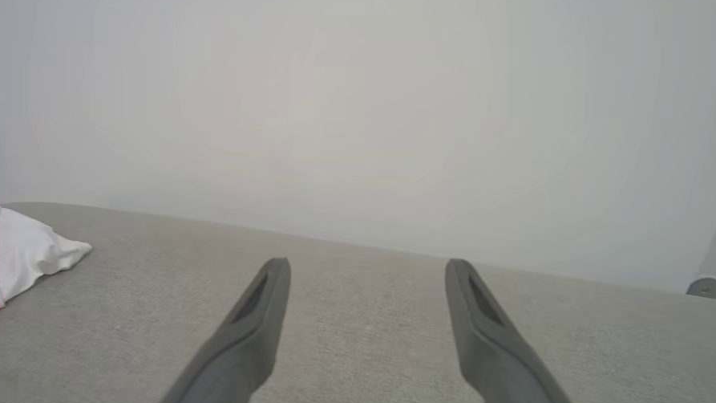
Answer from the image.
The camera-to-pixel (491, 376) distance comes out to 75 mm.
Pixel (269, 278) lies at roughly 96 mm from the camera.
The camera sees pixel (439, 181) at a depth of 514 mm.
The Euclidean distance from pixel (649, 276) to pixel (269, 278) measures 577 mm.
